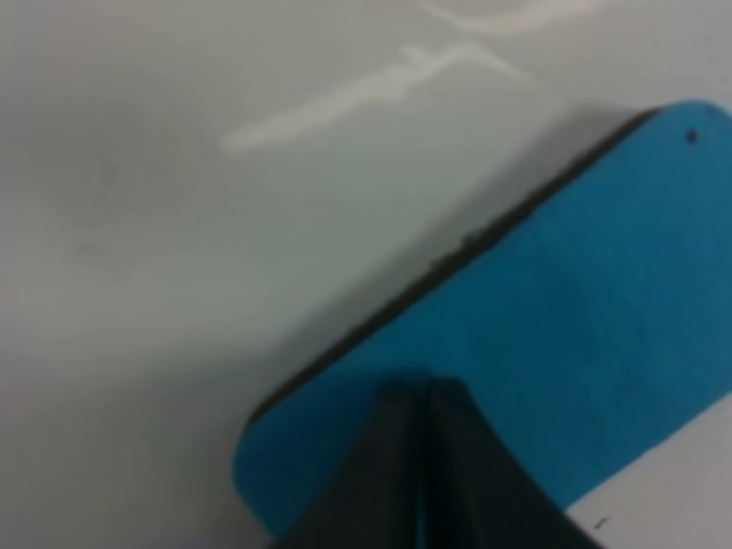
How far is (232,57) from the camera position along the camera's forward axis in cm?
10.5

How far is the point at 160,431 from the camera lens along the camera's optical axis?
0.378ft

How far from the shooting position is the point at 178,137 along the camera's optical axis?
10.7cm

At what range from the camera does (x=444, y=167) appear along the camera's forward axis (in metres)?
0.109

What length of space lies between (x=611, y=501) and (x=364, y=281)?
2.30 inches

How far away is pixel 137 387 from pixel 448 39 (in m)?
0.074

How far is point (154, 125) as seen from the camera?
106mm

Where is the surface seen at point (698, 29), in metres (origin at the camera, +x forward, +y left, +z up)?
(0.108, -0.051, 0.037)

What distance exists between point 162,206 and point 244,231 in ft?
0.042

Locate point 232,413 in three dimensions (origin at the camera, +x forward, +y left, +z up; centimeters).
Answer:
(11.5, 2.2, -2.4)

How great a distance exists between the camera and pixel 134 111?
0.106 m

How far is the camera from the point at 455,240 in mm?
112

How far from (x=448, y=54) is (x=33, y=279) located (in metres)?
0.073

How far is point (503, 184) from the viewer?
0.366ft

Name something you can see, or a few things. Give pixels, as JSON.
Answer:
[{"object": "eraser", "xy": [572, 308]}]
